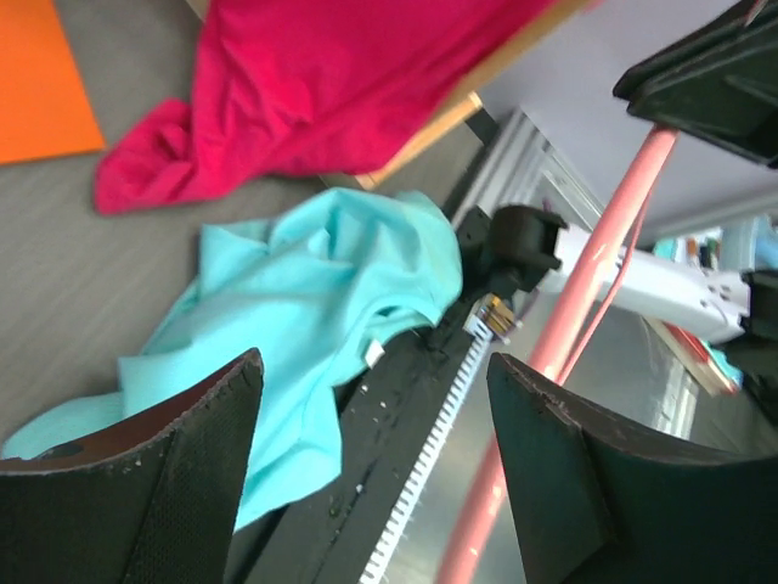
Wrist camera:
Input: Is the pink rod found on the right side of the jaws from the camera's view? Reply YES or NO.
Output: YES
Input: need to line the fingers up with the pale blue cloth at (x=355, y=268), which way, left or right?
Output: left
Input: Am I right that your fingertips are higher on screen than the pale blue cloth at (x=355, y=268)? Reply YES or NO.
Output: NO
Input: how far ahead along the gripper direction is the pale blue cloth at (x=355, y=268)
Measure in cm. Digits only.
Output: 22.3
